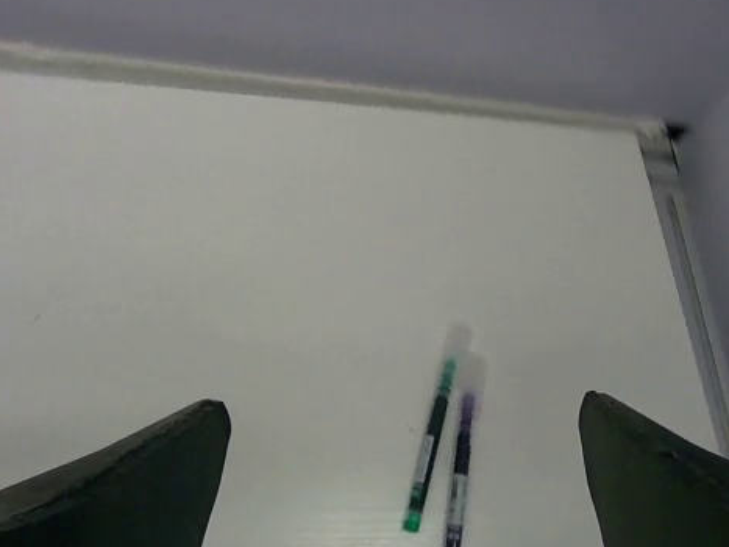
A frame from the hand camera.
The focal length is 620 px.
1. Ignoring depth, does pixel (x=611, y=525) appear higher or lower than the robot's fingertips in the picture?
lower
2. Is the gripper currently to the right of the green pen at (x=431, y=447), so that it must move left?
no
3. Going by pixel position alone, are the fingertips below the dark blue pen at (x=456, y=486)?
no
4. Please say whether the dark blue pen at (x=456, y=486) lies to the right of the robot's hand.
yes
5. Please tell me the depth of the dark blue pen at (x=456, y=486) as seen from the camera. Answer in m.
about 0.378 metres
